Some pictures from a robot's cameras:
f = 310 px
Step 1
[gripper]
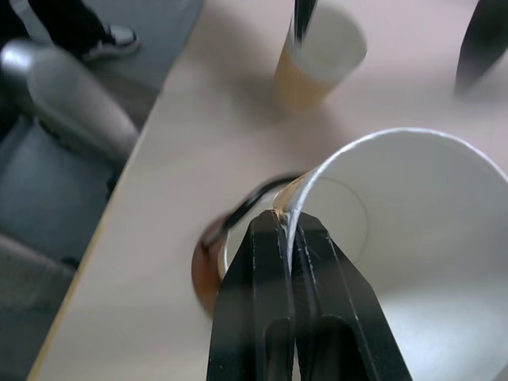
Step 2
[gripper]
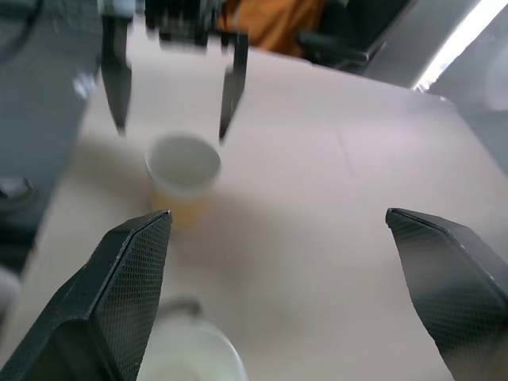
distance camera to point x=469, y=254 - 6.7 centimeters
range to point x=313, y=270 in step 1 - 6.4 centimeters
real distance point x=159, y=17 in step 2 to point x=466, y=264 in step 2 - 23.2 centimeters
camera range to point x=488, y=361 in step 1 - 9.0 centimeters
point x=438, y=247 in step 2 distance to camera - 7.6 centimeters
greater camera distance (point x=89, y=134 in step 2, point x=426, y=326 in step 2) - point x=89, y=134 in step 2
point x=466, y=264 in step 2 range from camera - 6.7 centimeters
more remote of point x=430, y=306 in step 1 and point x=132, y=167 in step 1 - point x=132, y=167 in step 1
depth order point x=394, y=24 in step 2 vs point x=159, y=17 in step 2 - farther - point x=394, y=24 in step 2
